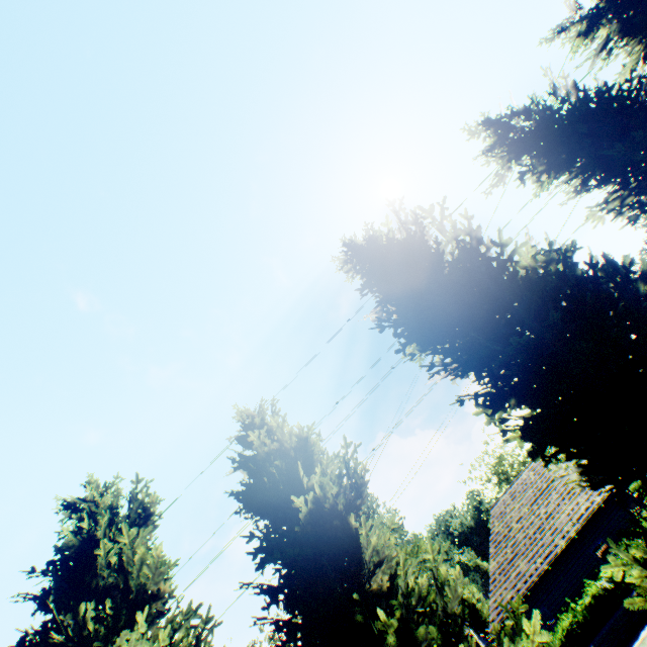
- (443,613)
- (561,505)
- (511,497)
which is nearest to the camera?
(443,613)

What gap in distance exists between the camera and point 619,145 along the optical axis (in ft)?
22.1

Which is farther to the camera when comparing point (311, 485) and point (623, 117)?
point (623, 117)

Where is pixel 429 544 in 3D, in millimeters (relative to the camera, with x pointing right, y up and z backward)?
(1684, -3521, -5156)

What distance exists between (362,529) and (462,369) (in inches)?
145

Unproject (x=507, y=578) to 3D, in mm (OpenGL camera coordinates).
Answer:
(11380, -15744, -19953)

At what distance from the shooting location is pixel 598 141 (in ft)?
25.8

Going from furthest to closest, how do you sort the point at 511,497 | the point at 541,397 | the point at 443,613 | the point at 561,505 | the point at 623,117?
the point at 511,497 > the point at 561,505 > the point at 623,117 > the point at 541,397 > the point at 443,613

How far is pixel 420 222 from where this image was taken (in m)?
8.72

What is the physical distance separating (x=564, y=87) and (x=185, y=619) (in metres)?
16.4

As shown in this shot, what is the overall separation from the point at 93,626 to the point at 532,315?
10.8 meters

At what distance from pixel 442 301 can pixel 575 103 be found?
617cm

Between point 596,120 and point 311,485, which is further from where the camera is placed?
point 596,120

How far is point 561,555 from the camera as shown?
18.5 m

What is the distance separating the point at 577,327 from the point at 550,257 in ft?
4.71

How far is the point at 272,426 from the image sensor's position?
7922 mm

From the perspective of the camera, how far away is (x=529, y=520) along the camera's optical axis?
21.9 metres

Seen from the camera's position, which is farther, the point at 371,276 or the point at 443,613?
the point at 371,276

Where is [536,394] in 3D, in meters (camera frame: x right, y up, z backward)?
(4.06, -1.36, -6.17)

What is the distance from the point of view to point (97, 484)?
10094 mm

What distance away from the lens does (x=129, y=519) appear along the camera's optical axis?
8938mm

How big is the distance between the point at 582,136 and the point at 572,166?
832 millimetres

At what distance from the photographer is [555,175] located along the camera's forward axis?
864cm
